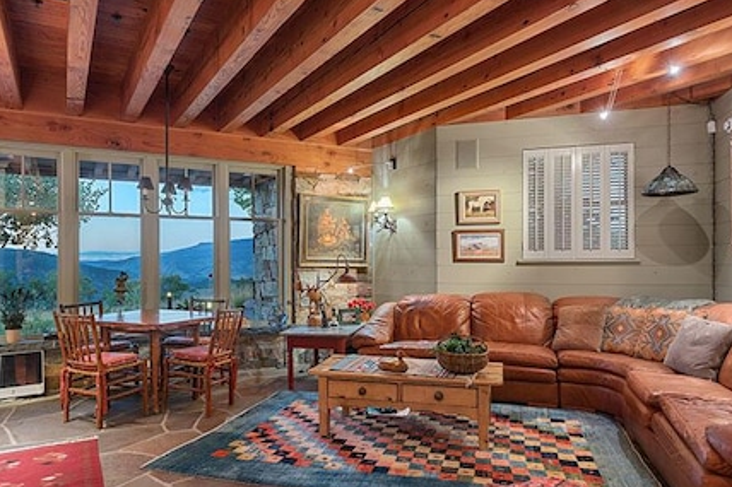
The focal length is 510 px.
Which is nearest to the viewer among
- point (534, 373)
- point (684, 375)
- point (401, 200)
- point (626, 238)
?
point (684, 375)

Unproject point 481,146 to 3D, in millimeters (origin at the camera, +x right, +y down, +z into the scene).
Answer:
(1227, -1027, 5624)

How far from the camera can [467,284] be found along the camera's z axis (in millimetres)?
5563

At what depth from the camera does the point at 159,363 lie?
13.5ft

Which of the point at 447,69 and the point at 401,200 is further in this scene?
the point at 401,200

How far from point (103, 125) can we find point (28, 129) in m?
0.65

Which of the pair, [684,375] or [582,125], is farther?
[582,125]

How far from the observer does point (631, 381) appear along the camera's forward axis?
11.4ft

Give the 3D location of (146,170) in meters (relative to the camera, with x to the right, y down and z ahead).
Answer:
(-2.30, -0.75, 5.23)

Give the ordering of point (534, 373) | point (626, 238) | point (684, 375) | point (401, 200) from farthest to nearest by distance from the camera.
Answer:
point (401, 200) > point (626, 238) > point (534, 373) > point (684, 375)

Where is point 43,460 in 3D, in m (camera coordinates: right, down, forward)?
(-1.99, 1.34, 2.91)

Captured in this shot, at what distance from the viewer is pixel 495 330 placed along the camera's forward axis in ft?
16.3

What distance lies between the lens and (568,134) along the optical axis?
537 cm

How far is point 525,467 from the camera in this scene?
2.99 metres

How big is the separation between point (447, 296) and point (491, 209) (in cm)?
107

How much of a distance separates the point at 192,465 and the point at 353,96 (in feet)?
12.1

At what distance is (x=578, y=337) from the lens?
4.59 metres

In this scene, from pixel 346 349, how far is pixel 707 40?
3742 millimetres

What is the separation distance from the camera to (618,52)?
3.86 meters

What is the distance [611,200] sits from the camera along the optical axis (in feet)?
17.0

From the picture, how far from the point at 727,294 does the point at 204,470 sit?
457 centimetres

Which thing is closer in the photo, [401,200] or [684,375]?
[684,375]

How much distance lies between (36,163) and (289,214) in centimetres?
258
